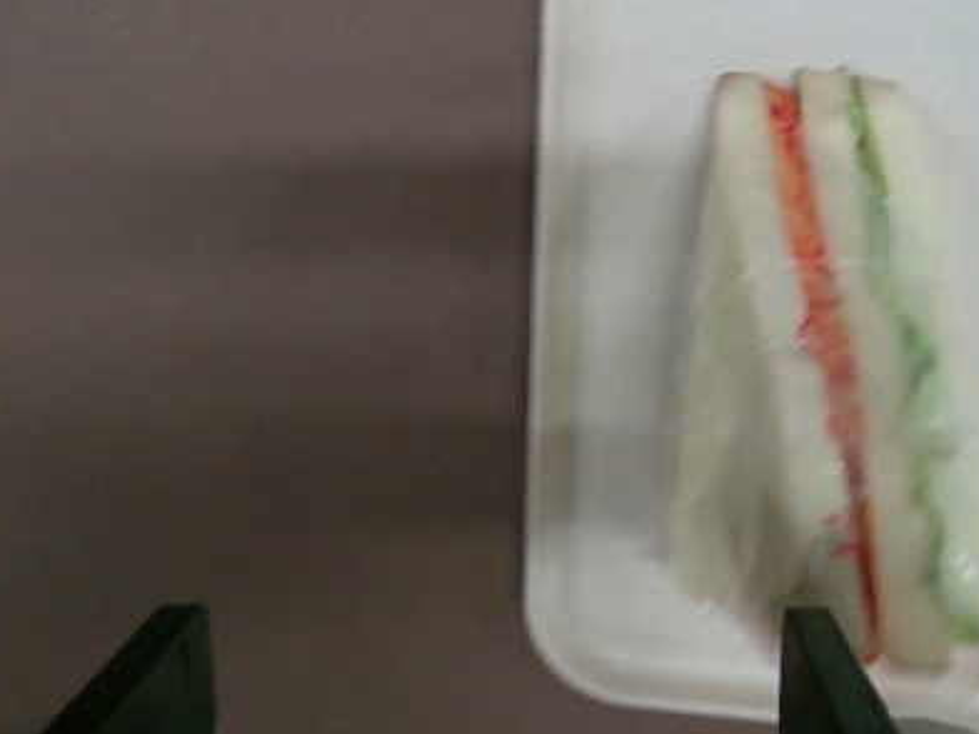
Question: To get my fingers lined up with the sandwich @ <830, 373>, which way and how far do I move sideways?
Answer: right by 2.7 inches

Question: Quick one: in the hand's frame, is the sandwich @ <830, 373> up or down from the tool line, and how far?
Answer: up by 1.1 inches

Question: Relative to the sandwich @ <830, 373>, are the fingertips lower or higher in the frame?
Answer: lower

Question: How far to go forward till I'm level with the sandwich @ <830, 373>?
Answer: around 2.3 inches

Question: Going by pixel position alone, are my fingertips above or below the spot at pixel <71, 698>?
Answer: above

